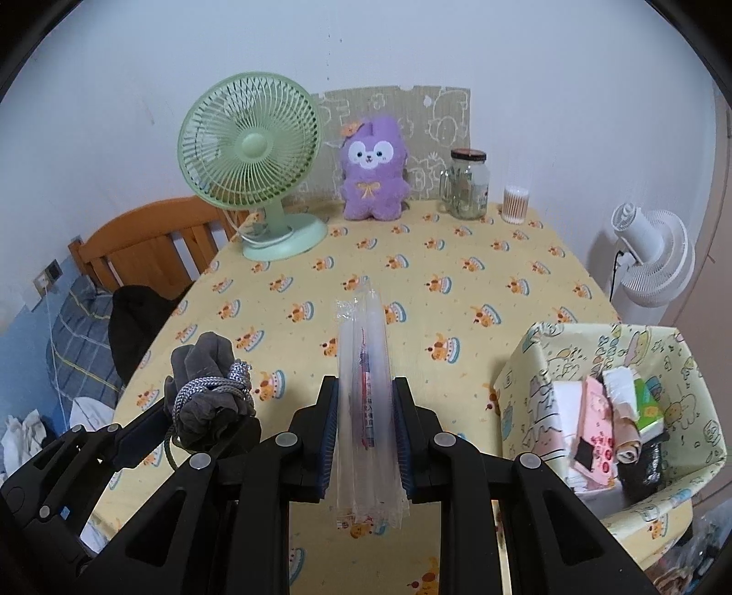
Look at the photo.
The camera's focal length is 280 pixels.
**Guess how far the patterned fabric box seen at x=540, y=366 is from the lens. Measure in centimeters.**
Roughly 15.0 centimeters.

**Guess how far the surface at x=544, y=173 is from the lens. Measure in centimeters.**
Roughly 52.3 centimeters.

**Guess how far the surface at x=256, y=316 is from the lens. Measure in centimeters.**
Roughly 36.5 centimeters.

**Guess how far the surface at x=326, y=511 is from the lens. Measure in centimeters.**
Roughly 18.2 centimeters.

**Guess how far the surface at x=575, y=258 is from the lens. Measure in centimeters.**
Roughly 39.8 centimeters.

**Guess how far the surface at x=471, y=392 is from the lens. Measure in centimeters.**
Roughly 25.0 centimeters.

